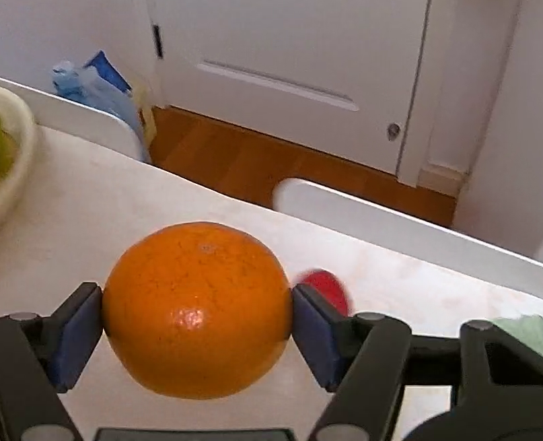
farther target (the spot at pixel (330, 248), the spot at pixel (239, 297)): the spot at pixel (330, 248)
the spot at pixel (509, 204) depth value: 54.0 centimeters
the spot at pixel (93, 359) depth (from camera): 24.1 centimeters
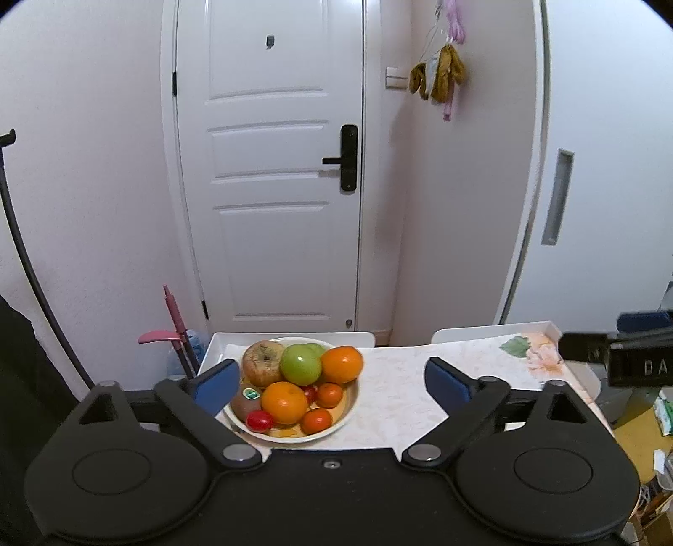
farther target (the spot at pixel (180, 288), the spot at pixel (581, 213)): the spot at pixel (180, 288)
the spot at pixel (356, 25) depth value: 87.0 centimeters
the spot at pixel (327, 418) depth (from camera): 36.5 centimeters
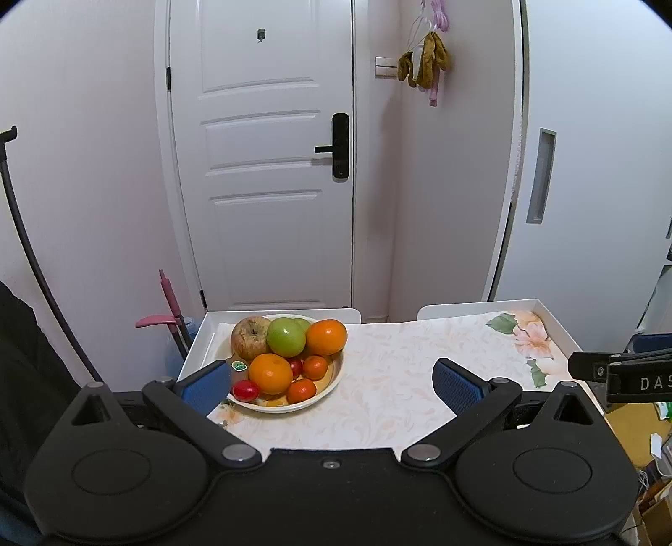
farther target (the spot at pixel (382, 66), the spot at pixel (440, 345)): the spot at pixel (382, 66)
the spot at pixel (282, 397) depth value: 40.4 centimeters
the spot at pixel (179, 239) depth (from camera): 131.2 centimeters
